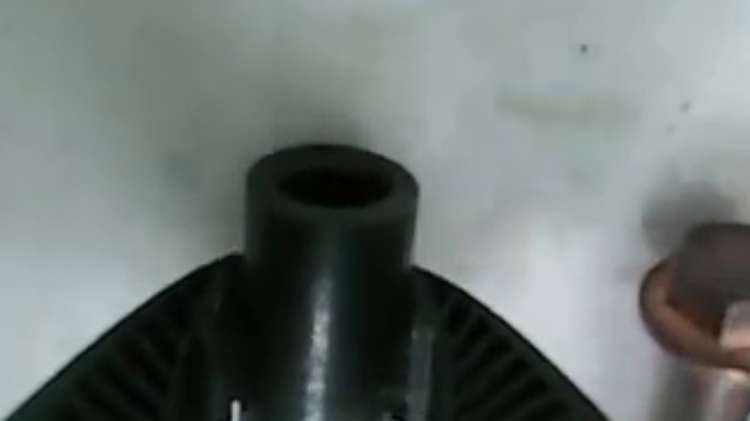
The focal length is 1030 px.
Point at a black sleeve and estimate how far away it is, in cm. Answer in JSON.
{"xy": [327, 307], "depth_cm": 12.0}
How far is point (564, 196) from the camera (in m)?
0.141
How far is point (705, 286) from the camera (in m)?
0.135
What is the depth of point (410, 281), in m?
0.126
